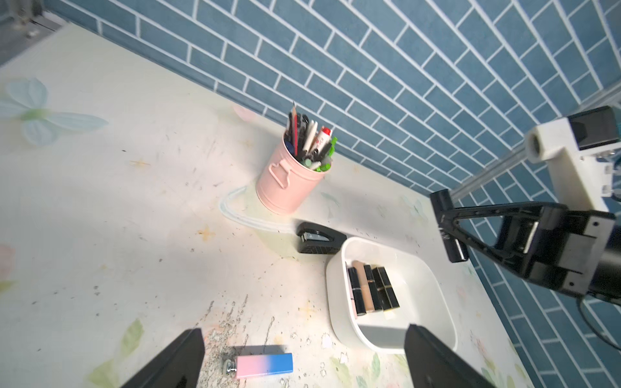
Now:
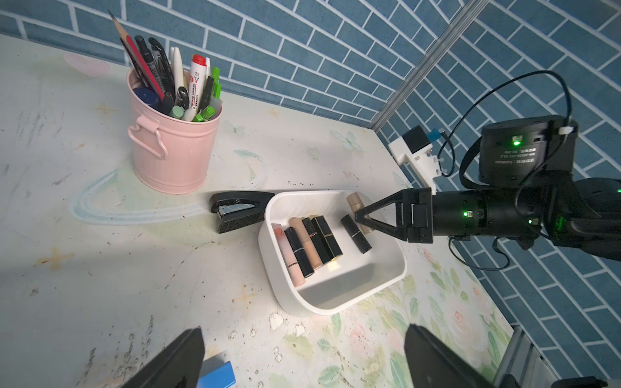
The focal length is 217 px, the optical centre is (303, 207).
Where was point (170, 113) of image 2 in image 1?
[302, 162]
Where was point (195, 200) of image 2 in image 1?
[288, 222]
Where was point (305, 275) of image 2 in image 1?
[358, 313]
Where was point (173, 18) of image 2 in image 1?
[305, 92]
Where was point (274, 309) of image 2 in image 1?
[327, 331]
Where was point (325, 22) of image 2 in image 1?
[418, 110]
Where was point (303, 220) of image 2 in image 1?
[364, 266]
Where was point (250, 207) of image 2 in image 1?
[326, 240]
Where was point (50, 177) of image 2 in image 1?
[213, 181]
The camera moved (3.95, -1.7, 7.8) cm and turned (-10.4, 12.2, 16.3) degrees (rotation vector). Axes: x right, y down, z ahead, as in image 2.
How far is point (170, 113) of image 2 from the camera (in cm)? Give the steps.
Same point in image 1: (302, 162)
Lens distortion: small
Corrected for the turn = (302, 162) rotated by (10.4, -12.2, -16.3) degrees = (234, 126)
Shift in x = 234 - 170 = 64 px
Pixels from centre = 234 - 303 = -69 px
Depth = (focal length · move right - pixels from centre · move ahead) / shift = (217 · 3.95 - (-69) · 7.8) / 64 = (857.15 - (-538.2)) / 64 = 1395.35 / 64 = 21.8 cm
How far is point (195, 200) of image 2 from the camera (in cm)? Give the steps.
Same point in image 1: (288, 222)
Lens distortion: small
Corrected for the turn = (288, 222) rotated by (10.4, -12.2, -16.3) degrees = (240, 193)
Shift in x = 240 - 195 = 45 px
Pixels from centre = 240 - 303 = -63 px
Depth = (focal length · move right - pixels from centre · move ahead) / shift = (217 · 3.95 - (-63) · 7.8) / 45 = (857.15 - (-491.4)) / 45 = 1348.55 / 45 = 30.0 cm
